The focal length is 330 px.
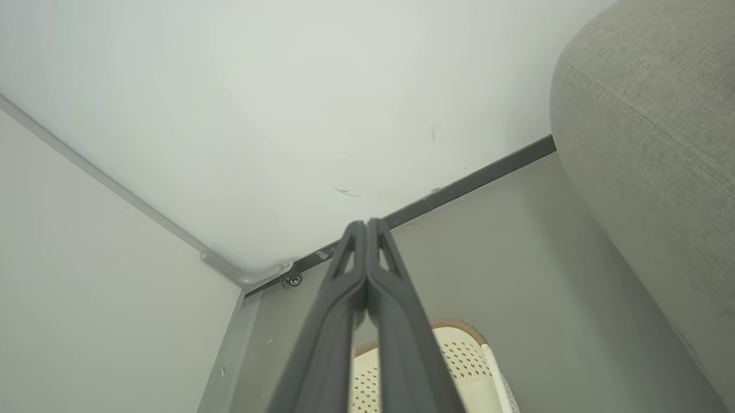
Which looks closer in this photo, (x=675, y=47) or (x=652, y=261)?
(x=675, y=47)

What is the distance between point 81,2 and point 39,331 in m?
0.666

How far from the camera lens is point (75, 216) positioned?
0.778 m

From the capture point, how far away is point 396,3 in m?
0.644

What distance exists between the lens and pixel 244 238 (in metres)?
1.035

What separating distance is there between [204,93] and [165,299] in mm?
552

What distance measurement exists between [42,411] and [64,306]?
217 millimetres

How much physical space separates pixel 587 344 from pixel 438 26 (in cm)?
60.7

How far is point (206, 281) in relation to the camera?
0.999 metres

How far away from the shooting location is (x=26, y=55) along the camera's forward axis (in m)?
0.697

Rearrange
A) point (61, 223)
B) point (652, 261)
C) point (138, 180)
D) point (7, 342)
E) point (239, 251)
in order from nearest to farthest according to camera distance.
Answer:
point (652, 261)
point (7, 342)
point (61, 223)
point (138, 180)
point (239, 251)

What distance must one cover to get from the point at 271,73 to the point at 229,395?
0.848m

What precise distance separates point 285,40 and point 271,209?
448mm

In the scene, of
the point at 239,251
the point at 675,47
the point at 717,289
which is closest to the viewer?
the point at 717,289

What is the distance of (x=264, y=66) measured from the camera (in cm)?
71.6

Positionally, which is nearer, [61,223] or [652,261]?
[652,261]

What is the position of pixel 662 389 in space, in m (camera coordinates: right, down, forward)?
(0.383, 0.235, 0.406)

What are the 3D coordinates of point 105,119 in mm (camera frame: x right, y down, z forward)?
(-646, -216, 798)

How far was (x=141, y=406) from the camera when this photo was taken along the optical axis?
2.226 feet

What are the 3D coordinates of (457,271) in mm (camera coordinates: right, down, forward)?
(198, 143, 733)

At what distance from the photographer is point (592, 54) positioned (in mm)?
393

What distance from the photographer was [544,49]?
0.691 meters

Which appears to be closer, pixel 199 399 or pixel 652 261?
pixel 652 261
